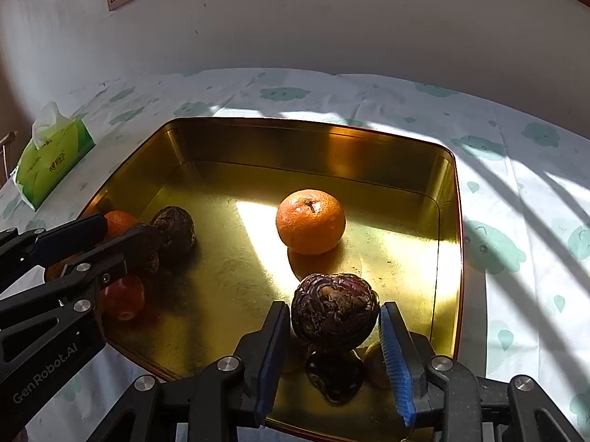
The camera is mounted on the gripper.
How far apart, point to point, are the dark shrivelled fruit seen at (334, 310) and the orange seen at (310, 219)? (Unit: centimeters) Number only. 6.8
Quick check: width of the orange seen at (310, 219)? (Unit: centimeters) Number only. 4.1
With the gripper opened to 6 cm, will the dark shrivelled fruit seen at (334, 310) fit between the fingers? yes
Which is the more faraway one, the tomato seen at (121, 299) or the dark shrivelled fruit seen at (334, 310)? tomato
